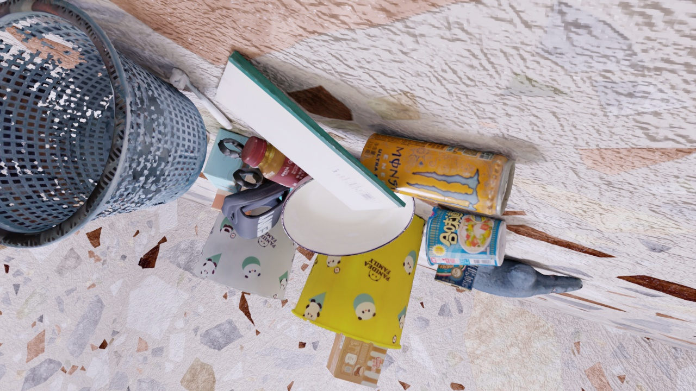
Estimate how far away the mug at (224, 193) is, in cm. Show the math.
Edges: (214, 209), (251, 209)
Physical span ≈ 7.9 cm
Span in pixels = 251 − 214 = 37 px
Focal length ≈ 500 px
Depth = focal length × physical span ÷ span in pixels = 500 × 7.9 ÷ 37 = 106.8 cm
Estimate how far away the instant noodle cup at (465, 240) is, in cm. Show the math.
Edges: (425, 236), (506, 236)
Physical span ≈ 12.7 cm
Span in pixels = 506 − 425 = 81 px
Depth = focal length × physical span ÷ span in pixels = 500 × 12.7 ÷ 81 = 78.4 cm
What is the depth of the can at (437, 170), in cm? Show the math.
Edges: (361, 155), (511, 188)
Physical span ≈ 15.4 cm
Span in pixels = √((511 − 361)² + (188 − 155)²) = 154 px
Depth = focal length × physical span ÷ span in pixels = 500 × 15.4 ÷ 154 = 50.0 cm
